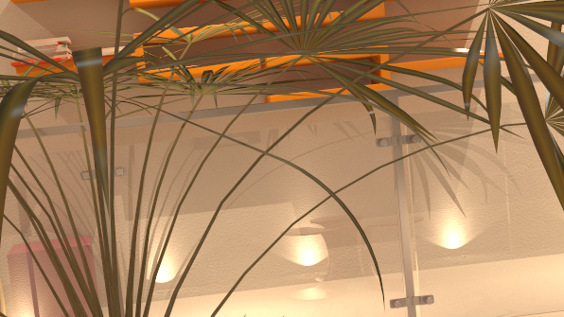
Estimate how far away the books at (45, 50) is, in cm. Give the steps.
Edges: (17, 54), (69, 48)
True size ≈ 25.2 cm
Size in pixels = √((69 - 17)² + (54 - 48)²) = 52 px
Focal length ≈ 840 px
Depth = focal length × true size / size in pixels = 840 × 25.2 / 52 = 407.1 cm
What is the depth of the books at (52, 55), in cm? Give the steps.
Edges: (14, 59), (71, 55)
True size ≈ 26.8 cm
Size in pixels = √((71 - 14)² + (59 - 55)²) = 57 px
Depth = focal length × true size / size in pixels = 840 × 26.8 / 57 = 394.9 cm
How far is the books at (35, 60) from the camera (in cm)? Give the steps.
Edges: (12, 64), (71, 56)
True size ≈ 28.6 cm
Size in pixels = √((71 - 12)² + (64 - 56)²) = 60 px
Depth = focal length × true size / size in pixels = 840 × 28.6 / 60 = 400.4 cm
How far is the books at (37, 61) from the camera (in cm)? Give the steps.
Edges: (11, 64), (71, 57)
True size ≈ 28.9 cm
Size in pixels = √((71 - 11)² + (64 - 57)²) = 60 px
Depth = focal length × true size / size in pixels = 840 × 28.9 / 60 = 404.6 cm
